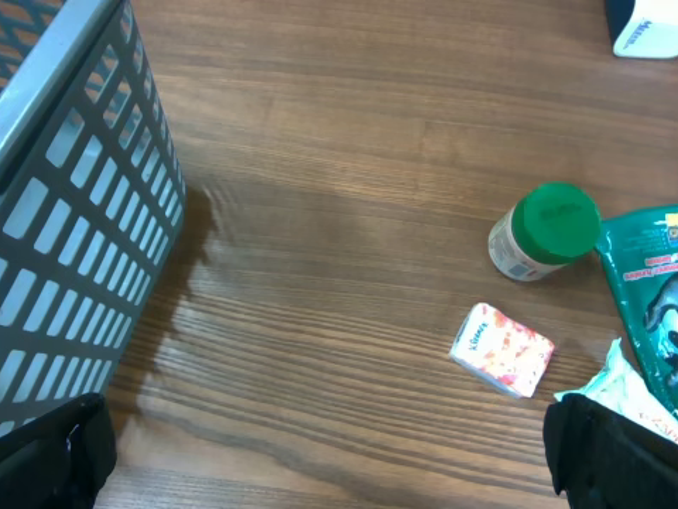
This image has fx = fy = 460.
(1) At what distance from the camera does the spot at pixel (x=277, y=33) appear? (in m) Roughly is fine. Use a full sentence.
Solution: The spot at pixel (x=277, y=33) is at a depth of 0.52 m.
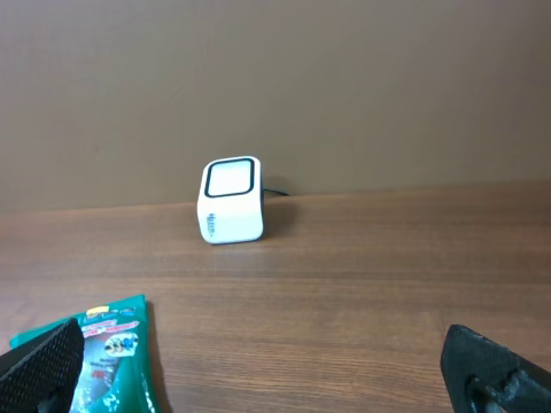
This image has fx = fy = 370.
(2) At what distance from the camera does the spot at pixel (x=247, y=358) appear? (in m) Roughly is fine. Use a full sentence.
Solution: The spot at pixel (x=247, y=358) is at a depth of 0.33 m.
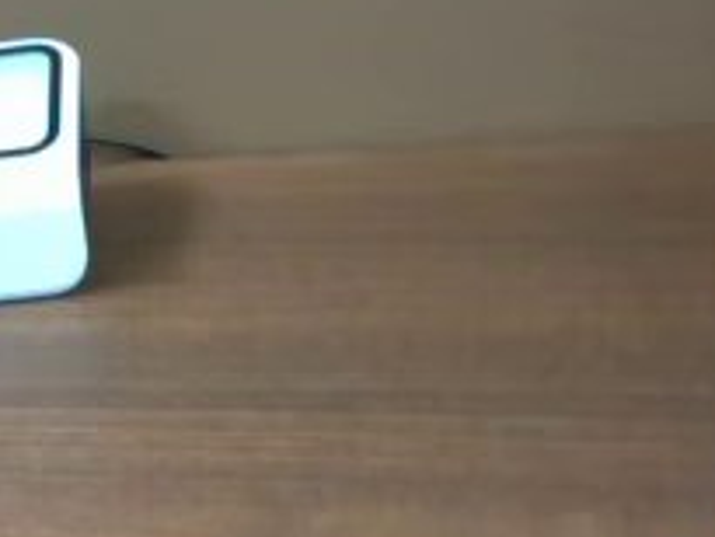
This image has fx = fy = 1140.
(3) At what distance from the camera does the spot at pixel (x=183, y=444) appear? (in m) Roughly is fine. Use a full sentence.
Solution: The spot at pixel (x=183, y=444) is at a depth of 0.41 m.
